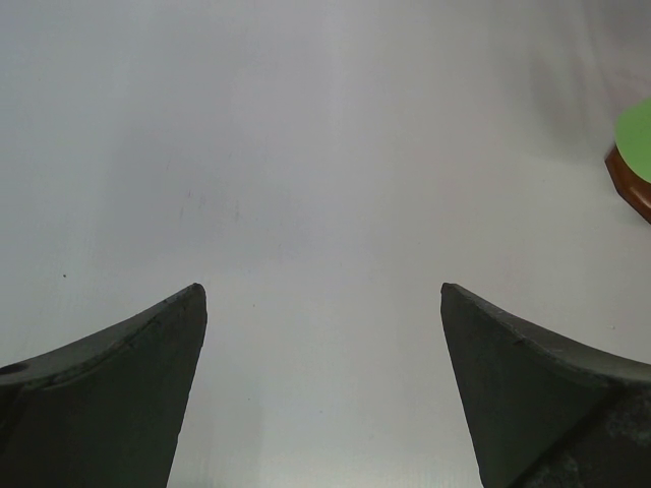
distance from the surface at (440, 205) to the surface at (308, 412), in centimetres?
24.1 cm
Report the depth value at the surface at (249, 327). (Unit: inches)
13.4 in
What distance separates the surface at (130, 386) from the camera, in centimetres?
9.2 cm
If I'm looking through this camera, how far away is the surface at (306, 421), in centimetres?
32.9 cm
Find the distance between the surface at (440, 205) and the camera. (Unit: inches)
16.4 in
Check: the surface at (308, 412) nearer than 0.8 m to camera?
Yes
